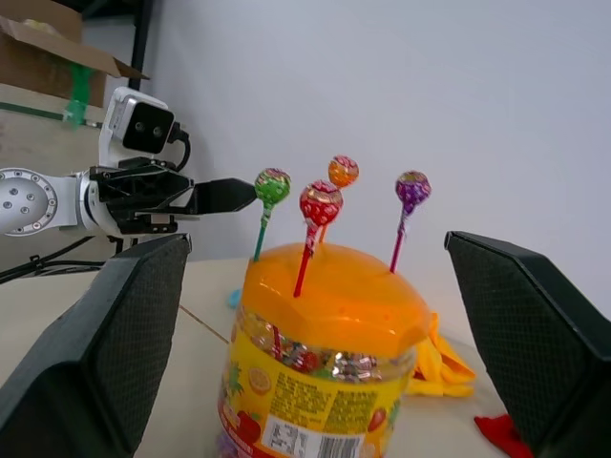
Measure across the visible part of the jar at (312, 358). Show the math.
Actual size ≈ 12.3 cm
Endpoints: (231, 340), (408, 380)
Apparent size = √((408 - 231)² + (380 - 340)²) = 181 px
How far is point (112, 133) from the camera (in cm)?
29.6
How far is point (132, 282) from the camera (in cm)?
6.8
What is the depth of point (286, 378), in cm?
23.0
